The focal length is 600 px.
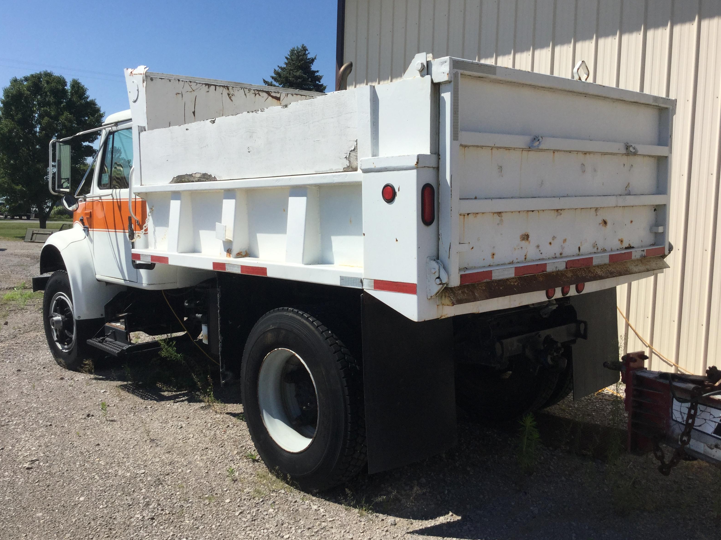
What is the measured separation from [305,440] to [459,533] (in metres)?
1.09

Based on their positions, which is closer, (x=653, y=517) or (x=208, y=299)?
(x=653, y=517)

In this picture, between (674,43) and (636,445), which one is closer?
(636,445)

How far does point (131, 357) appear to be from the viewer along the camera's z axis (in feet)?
22.5

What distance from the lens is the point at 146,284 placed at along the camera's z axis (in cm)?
524

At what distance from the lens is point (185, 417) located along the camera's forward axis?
16.3ft

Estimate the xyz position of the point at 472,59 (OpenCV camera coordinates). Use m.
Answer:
(1.32, -2.50, 7.07)

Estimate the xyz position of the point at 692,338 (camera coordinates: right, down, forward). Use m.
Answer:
(3.00, 0.62, 5.40)

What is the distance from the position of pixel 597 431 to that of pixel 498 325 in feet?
5.41

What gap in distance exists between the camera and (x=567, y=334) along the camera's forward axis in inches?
154

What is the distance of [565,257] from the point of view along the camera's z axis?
3493 millimetres

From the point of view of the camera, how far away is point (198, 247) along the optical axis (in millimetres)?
4487

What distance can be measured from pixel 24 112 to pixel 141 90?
38.6 metres

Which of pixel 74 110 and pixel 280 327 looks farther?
pixel 74 110

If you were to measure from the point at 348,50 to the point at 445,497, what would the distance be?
21.7ft

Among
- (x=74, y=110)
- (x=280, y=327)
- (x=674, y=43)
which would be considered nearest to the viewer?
(x=280, y=327)

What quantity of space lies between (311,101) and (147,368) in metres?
4.23

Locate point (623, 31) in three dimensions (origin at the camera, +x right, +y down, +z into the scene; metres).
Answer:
(2.49, -2.27, 5.68)

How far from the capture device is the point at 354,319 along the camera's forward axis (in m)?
3.47

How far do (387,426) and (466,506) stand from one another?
760 mm

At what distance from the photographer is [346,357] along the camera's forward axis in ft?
10.8

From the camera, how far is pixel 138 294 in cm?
589

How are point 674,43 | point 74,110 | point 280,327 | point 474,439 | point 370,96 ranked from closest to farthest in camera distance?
point 370,96 → point 280,327 → point 474,439 → point 674,43 → point 74,110
